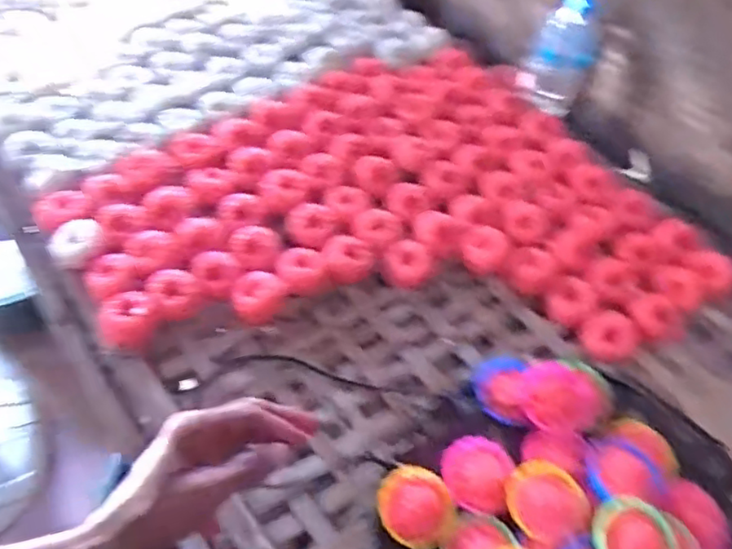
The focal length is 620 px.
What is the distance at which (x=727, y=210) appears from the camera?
87.3 centimetres

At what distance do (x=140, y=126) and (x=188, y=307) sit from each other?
0.257 meters

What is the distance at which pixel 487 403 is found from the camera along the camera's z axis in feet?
1.866

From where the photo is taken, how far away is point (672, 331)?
2.103ft

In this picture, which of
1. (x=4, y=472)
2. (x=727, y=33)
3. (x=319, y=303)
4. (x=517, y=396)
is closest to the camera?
(x=517, y=396)

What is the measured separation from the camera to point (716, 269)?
686mm

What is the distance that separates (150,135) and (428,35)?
41.4 centimetres

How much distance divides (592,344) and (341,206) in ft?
0.996

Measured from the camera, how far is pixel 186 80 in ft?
2.604

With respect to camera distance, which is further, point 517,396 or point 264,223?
point 264,223

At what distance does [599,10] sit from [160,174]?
2.078 feet

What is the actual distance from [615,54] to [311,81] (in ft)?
1.427

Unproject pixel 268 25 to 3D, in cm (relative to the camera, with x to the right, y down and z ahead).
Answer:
(-13.8, -35.1, 87.8)

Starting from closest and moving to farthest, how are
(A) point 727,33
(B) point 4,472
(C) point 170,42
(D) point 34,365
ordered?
(A) point 727,33 < (C) point 170,42 < (B) point 4,472 < (D) point 34,365

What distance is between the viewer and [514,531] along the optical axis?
0.509m

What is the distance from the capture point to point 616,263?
666 millimetres

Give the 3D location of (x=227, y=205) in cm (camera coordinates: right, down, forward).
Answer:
(-15.2, -7.5, 68.5)

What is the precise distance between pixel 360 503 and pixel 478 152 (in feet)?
1.424

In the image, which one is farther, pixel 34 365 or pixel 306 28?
pixel 34 365

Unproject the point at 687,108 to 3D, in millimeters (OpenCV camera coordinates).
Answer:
(446, -231, 854)

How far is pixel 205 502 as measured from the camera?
1.332 ft

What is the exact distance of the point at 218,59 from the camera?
82.8 cm

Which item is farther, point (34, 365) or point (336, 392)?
point (34, 365)
